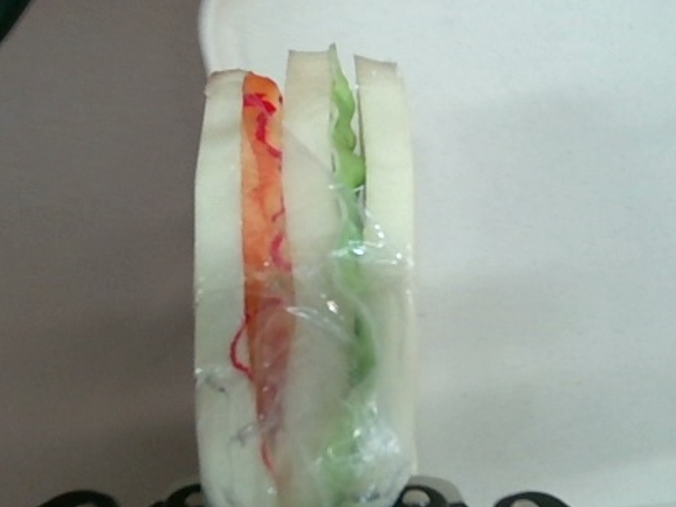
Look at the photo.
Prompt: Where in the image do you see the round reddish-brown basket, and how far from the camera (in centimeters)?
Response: Round reddish-brown basket not found

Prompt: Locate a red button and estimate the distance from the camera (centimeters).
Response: Can't see any red button

Prompt: Please tell me the depth of the spot at pixel 66,17 as seen from the camera. Answer in centimeters. A rough figure will do.
Response: 27

